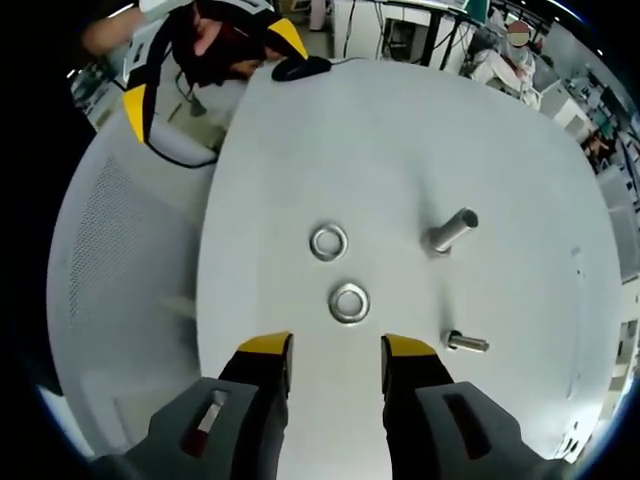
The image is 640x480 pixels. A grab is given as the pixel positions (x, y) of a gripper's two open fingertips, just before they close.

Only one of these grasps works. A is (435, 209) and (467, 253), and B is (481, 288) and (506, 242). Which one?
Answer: A

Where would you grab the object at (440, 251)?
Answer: [[430, 209], [470, 253]]

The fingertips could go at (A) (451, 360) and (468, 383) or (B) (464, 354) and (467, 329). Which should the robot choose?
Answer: B

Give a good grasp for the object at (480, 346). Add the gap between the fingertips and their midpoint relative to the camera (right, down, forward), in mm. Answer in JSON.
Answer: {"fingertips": [[463, 372], [464, 310]], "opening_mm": 55, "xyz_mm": [112, 82, 135]}

